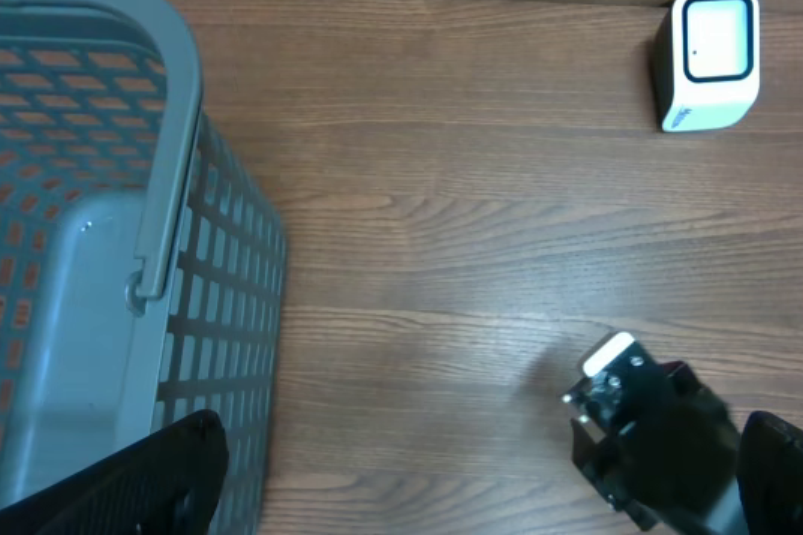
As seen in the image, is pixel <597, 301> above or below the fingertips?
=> above
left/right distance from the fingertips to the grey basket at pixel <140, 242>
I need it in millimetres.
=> 153 millimetres left
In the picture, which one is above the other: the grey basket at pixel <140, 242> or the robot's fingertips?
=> the grey basket at pixel <140, 242>
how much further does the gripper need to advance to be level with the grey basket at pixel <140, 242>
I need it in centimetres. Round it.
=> 13 centimetres
